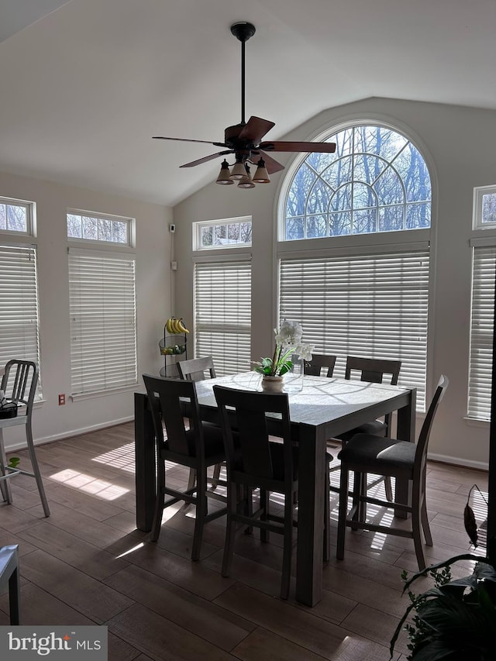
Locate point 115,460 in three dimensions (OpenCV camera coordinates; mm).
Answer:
(-1204, 1187, 4484)

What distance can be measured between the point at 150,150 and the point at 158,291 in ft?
5.91

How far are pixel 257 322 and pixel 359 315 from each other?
3.95ft

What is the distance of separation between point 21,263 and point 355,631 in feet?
13.7

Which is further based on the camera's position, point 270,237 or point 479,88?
point 270,237

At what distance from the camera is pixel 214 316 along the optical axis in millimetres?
6059

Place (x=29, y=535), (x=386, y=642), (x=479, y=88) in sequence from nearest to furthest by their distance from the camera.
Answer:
(x=386, y=642), (x=29, y=535), (x=479, y=88)

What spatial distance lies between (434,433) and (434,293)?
4.20 feet

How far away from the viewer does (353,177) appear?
4938mm

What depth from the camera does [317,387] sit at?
3494mm

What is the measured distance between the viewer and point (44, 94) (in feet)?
12.4

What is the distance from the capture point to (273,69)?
160 inches

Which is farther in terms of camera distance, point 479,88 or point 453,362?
point 453,362

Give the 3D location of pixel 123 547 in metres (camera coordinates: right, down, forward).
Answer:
(-0.75, 1.30, 2.95)

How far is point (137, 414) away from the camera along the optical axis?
3186 mm

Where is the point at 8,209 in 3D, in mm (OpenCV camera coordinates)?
(-2266, -1146, 4664)

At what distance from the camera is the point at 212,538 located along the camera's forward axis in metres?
3.09

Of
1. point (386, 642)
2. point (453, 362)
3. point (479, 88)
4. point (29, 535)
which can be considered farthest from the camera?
point (453, 362)

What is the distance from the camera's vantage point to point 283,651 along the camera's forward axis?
208 cm

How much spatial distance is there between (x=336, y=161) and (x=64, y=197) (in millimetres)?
2818

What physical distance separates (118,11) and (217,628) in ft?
11.7

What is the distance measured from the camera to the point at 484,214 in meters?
4.21

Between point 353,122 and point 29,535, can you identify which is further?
point 353,122
